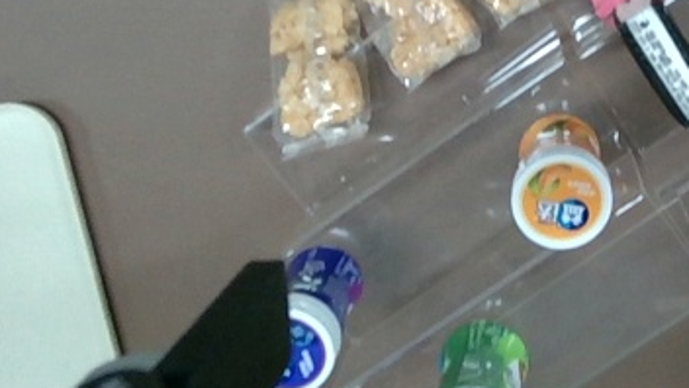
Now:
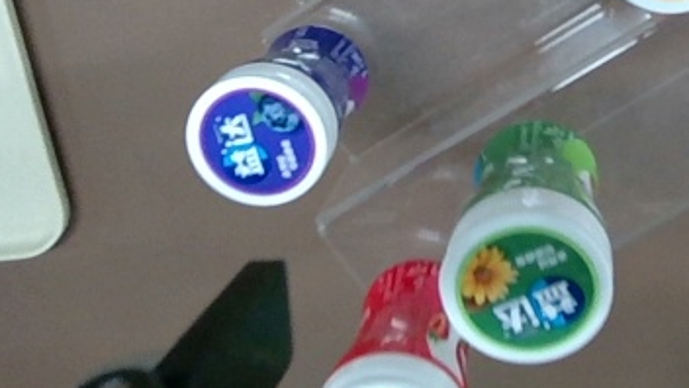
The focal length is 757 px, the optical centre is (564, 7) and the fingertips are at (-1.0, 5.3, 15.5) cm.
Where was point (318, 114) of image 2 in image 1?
[326, 329]
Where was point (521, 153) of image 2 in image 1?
[469, 352]
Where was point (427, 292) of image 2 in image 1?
out of view
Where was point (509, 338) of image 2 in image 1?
out of view
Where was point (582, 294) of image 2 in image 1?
out of view
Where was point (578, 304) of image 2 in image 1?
out of view
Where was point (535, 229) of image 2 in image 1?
out of view
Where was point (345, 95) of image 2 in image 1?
[345, 301]
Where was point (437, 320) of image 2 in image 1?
out of view
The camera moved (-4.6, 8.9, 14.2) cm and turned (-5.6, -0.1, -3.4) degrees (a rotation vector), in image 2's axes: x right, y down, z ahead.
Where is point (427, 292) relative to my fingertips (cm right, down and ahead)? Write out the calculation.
Match in image 1: out of view, so can't triangulate
Depth ≈ 30.8 cm
Right of the camera = (x - centre x) * depth / focal length = (427 - 564) * 30.8 / 757 = -5.6 cm
Down from the camera = (y - centre y) * depth / focal length = (292 - 7) * 30.8 / 757 = 11.6 cm
From the fingertips = (right, down, depth) - fingertips = (-5.6, 11.6, 30.8) - (-1.0, 5.3, 15.5) = (-4.6, 6.3, 15.3) cm
Would closing now pinch that exact spot? no
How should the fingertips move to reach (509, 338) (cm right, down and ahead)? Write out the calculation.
Match in image 1: out of view, so can't triangulate
Depth ≈ 24.2 cm
Right of the camera = (x - centre x) * depth / focal length = (509 - 564) * 24.2 / 757 = -1.8 cm
Down from the camera = (y - centre y) * depth / focal length = (338 - 7) * 24.2 / 757 = 10.6 cm
From the fingertips = (right, down, depth) - fingertips = (-1.8, 10.6, 24.2) - (-1.0, 5.3, 15.5) = (-0.8, 5.3, 8.7) cm
Would closing now pinch that exact spot? no
